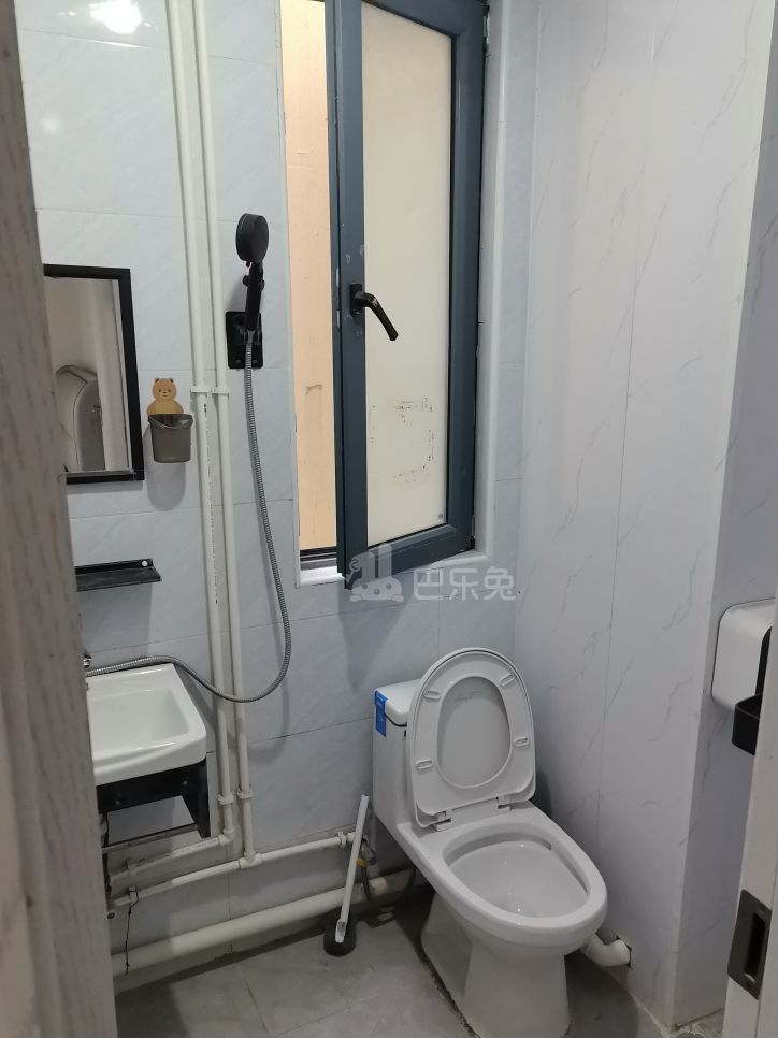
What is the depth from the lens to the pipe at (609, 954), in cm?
221.7
